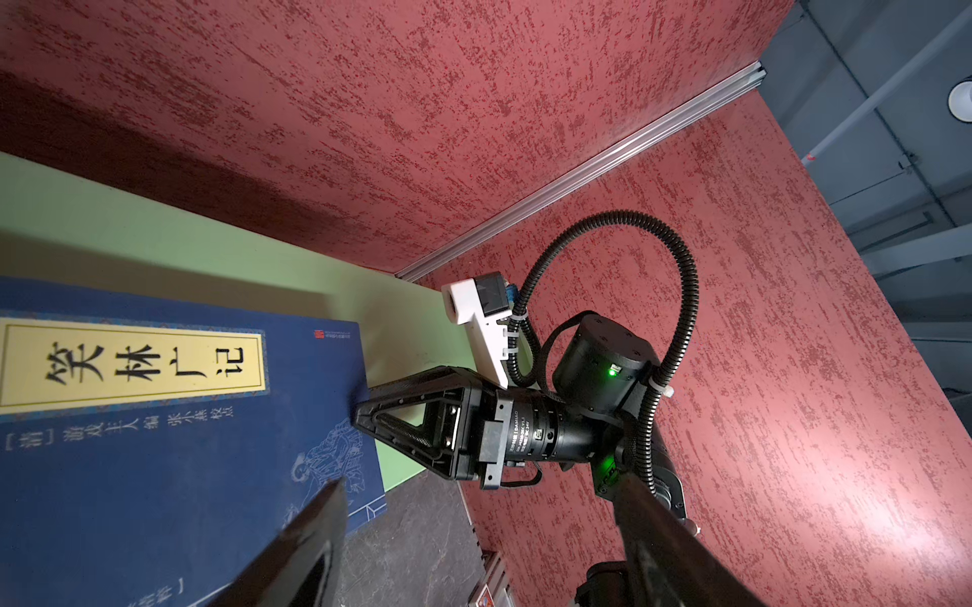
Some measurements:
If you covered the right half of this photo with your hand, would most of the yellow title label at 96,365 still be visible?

Yes

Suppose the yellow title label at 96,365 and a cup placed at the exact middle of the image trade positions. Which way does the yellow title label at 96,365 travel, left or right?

Right

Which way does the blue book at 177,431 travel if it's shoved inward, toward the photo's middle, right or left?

Right

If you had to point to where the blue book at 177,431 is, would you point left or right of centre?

Left

